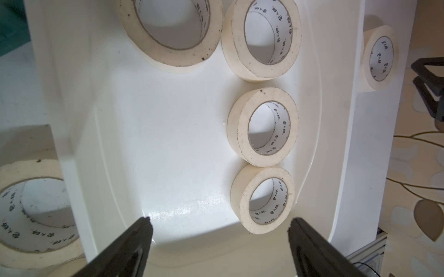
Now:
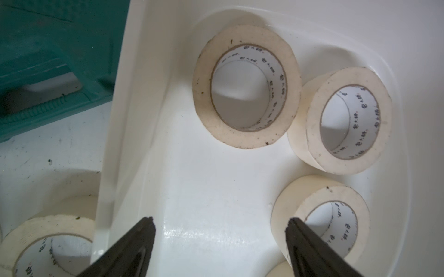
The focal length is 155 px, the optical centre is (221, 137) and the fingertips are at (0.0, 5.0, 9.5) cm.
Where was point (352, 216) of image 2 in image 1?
[284, 112]
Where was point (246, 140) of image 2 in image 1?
[183, 58]
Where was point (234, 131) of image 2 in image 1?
[170, 50]
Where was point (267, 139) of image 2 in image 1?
[202, 54]
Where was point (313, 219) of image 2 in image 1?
[260, 126]
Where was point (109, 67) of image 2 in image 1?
out of view
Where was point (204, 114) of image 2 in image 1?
[137, 37]
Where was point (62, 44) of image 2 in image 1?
out of view
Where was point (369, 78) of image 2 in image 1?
out of view
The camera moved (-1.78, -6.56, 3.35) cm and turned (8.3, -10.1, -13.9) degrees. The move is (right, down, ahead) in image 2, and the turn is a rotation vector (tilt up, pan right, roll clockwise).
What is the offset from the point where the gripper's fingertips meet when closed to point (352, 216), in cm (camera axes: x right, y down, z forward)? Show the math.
Match in image 1: (284, 112)
Lens distortion: small, but non-square pixels can throw off triangulation
Depth ~ 19.4 cm
Right of the camera ~ 16.4 cm
Down from the camera ~ 9.3 cm
From the fingertips = (right, down, depth) - fingertips = (16.4, 9.3, 19.4) - (0.0, 5.0, 9.5) = (16.4, 4.3, 9.9) cm
Would the fingertips close on that exact spot? no
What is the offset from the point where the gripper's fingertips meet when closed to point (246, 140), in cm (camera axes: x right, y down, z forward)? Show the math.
Match in image 1: (183, 58)
Lens distortion: small, but non-square pixels can throw off triangulation
Depth ~ 16.0 cm
Right of the camera = (x - centre x) * depth / focal length = (246 - 221) * 16.0 / 155 = 2.6 cm
Down from the camera = (y - centre y) * depth / focal length = (140 - 137) * 16.0 / 155 = 0.3 cm
From the fingertips = (right, down, depth) - fingertips = (2.6, 0.3, 16.0) - (0.0, 5.0, 9.5) = (2.6, -4.7, 6.5) cm
Would the fingertips close on that exact spot? no
